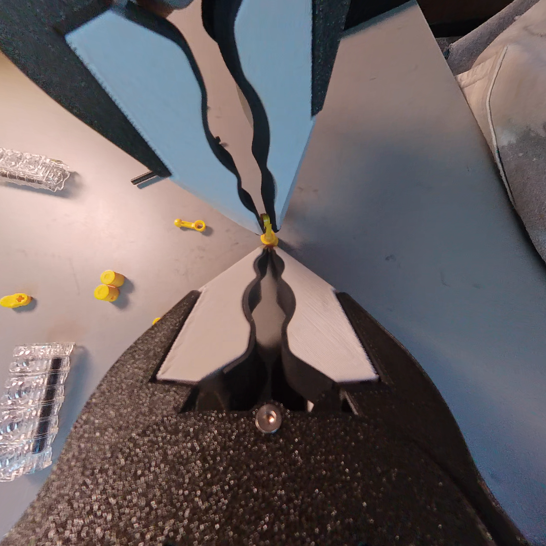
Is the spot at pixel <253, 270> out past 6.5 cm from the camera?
yes
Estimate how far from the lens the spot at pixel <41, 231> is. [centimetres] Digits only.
17.2
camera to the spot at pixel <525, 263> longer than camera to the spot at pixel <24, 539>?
yes
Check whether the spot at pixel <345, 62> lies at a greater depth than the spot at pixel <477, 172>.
yes
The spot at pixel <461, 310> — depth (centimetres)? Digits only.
13.7
